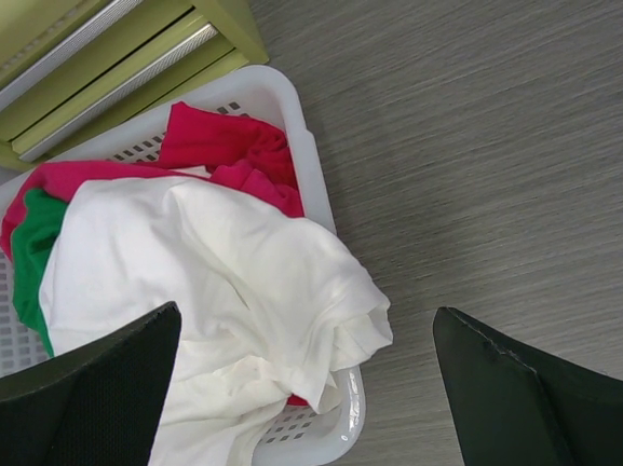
Moving the pink cloth at pixel (201, 137) the least distance sideways to touch a side border, which border, left or right, would it touch? Return JSON. -> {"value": "left"}
If a hand at the photo's centre reaches for the pink cloth at pixel (201, 137), does it go right or left? Return JSON. -> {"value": "left"}
